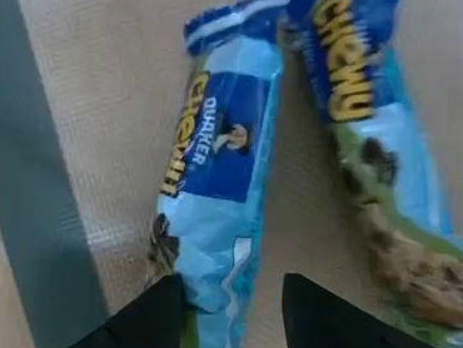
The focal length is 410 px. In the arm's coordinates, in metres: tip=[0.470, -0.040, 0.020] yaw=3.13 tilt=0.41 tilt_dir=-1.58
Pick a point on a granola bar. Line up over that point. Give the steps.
Granola bar: pixel (214, 245)
Spot straight below the gripper: (235, 294)
Gap right in the image ≈ -0.006 m
Gap up in the image ≈ 0.013 m
Image right, in the arm's axes = (cos(yaw), sin(yaw)) = (cos(3.13), sin(3.13)) = (-1.000, 0.012)
Image up, in the arm's axes = (-sin(yaw), cos(yaw)) = (-0.012, -1.000)
Move = gap right * image right + gap up * image up = -0.006 * (-1.000, 0.012) + 0.013 * (-0.012, -1.000) = (0.006, -0.013) m
New position = tip + move = (0.470, -0.040) + (0.006, -0.013) = (0.476, -0.053) m
Length of the move = sqrt(0.006^2 + (-0.013)^2) = 0.014 m
Lined up already (within 0.02 m)? 0.014 < 0.02, so yes
